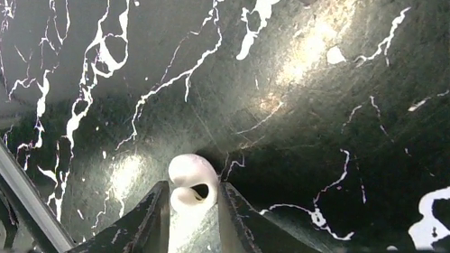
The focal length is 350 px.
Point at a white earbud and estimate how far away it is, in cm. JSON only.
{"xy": [188, 170], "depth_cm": 15.1}
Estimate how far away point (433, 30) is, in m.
0.10
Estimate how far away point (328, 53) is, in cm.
11.5
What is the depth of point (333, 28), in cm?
11.2
